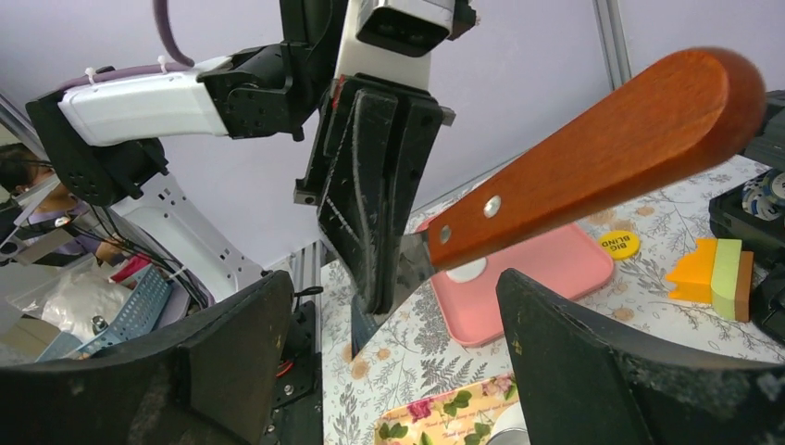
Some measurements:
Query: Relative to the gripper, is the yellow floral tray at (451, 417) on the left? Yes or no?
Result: no
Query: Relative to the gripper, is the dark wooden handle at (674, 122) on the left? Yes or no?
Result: no
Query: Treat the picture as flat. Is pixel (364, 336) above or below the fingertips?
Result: below
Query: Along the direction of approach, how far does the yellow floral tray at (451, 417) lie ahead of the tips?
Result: 0.038 m
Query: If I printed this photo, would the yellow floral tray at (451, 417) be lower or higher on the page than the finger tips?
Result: lower
